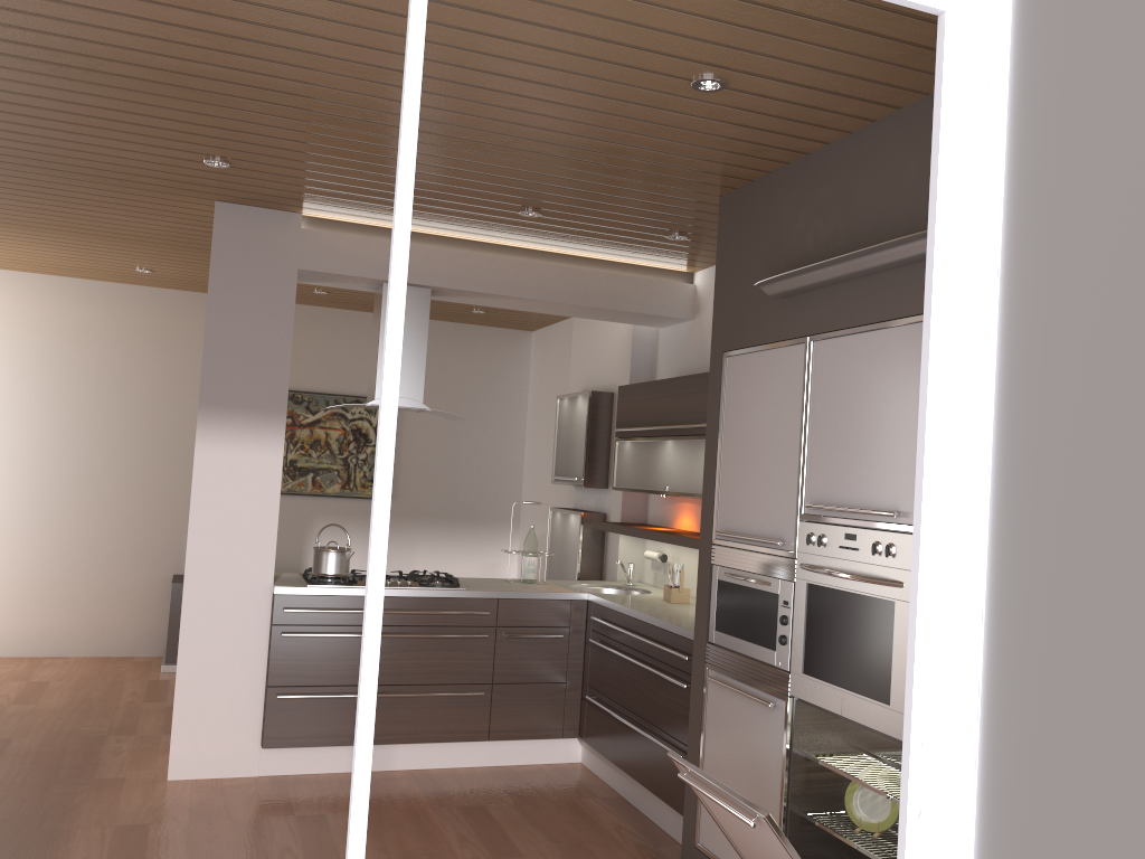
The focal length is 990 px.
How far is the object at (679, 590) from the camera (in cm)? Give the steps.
Edges: (682, 567), (682, 604)
Actual size ~ 19.1 cm
Size in pixels = 604 - 567 = 37 px
Distance from the camera = focal length * actual size / size in pixels = 990 * 19.1 / 37 = 511.1 cm
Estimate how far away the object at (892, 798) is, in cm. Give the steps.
Edges: (896, 771), (893, 821)
Actual size ~ 16.6 cm
Size in pixels = sqrt((896 - 893)**2 + (821 - 771)**2) = 50 px
Distance from the camera = focal length * actual size / size in pixels = 990 * 16.6 / 50 = 328.7 cm
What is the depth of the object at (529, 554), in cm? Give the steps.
Edges: (531, 526), (529, 583)
Actual size ~ 31.6 cm
Size in pixels = sqrt((531 - 529)**2 + (583 - 526)**2) = 57 px
Distance from the camera = focal length * actual size / size in pixels = 990 * 31.6 / 57 = 548.8 cm
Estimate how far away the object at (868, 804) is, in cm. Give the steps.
Edges: (844, 796), (896, 821)
Actual size ~ 18.9 cm
Size in pixels = sqrt((896 - 844)**2 + (821 - 796)**2) = 58 px
Distance from the camera = focal length * actual size / size in pixels = 990 * 18.9 / 58 = 322.6 cm
